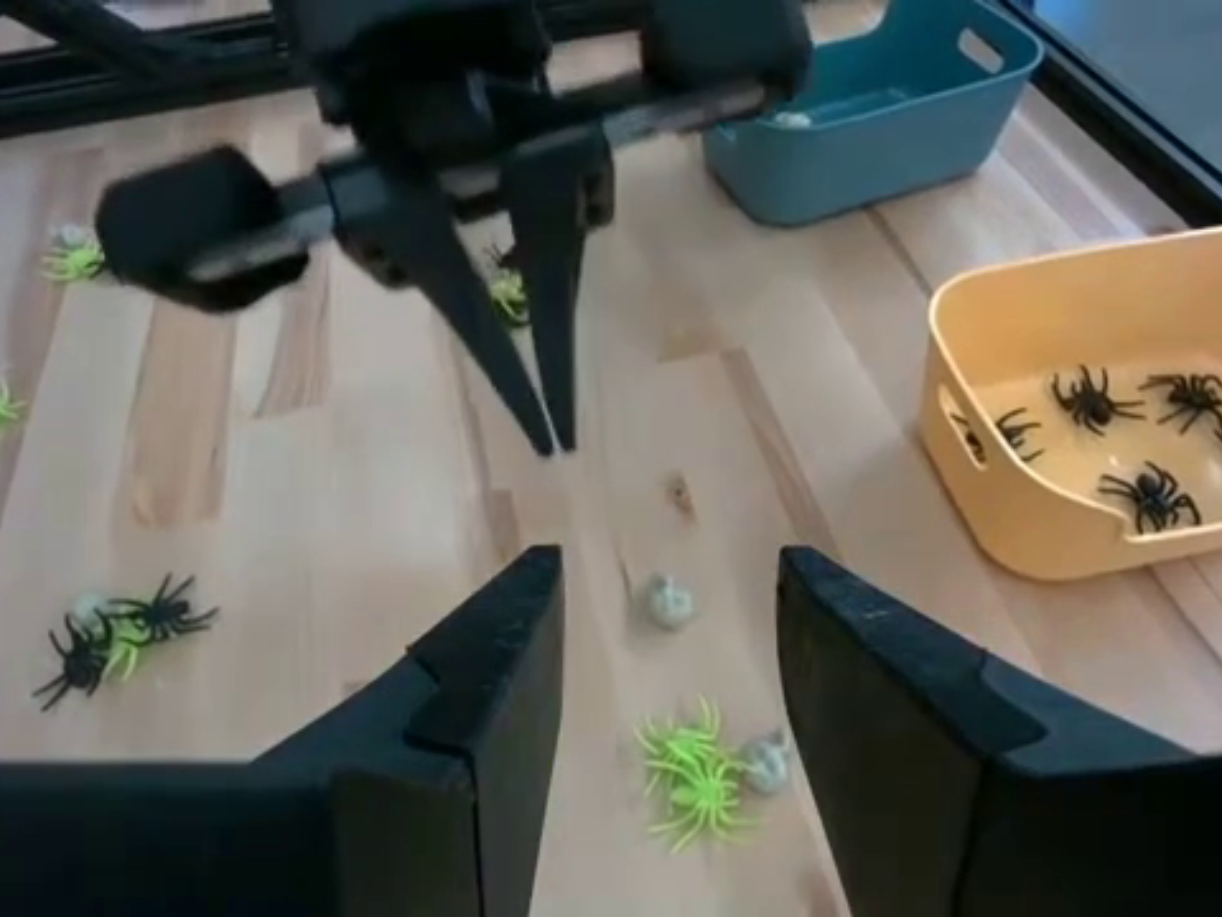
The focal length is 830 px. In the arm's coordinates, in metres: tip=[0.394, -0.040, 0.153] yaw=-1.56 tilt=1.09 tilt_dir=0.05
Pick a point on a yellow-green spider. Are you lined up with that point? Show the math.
Yellow-green spider: at (691, 767)
Going straight down, the gripper lands at: (694, 896)
Error right in the picture ≈ 0.001 m
Error up in the picture ≈ 0.033 m
Picture right, in the arm's axes = (cos(yaw), sin(yaw)) = (cos(-1.56), sin(-1.56)) = (0.011, -1.000)
Picture up, in the arm's axes = (-sin(yaw), cos(yaw)) = (1.000, 0.011)
Move = error right × picture right + error up × picture up = 0.001 × (0.011, -1.000) + 0.033 × (1.000, 0.011) = (0.033, -0.001) m
Target = tip + move = (0.394, -0.040) + (0.033, -0.001) = (0.427, -0.041) m
Length of the move = √(0.033² + (-0.001)²) = 0.033 m
Lined up (within 0.02 m)? 0.033 ≥ 0.02, so no
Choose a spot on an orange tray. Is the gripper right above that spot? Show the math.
Orange tray: at (1149, 411)
Going straight down, the gripper lands at: (694, 896)
Error right in the picture ≈ 0.186 m
Error up in the picture ≈ 0.161 m
Picture right, in the arm's axes = (cos(yaw), sin(yaw)) = (cos(-1.56), sin(-1.56)) = (0.011, -1.000)
Picture up, in the arm's axes = (-sin(yaw), cos(yaw)) = (1.000, 0.011)
Move = error right × picture right + error up × picture up = 0.186 × (0.011, -1.000) + 0.161 × (1.000, 0.011) = (0.163, -0.184) m
Target = tip + move = (0.394, -0.040) + (0.163, -0.184) = (0.557, -0.224) m
Length of the move = √(0.163² + (-0.184)²) = 0.246 m
Lined up (within 0.02 m)? 0.246 ≥ 0.02, so no
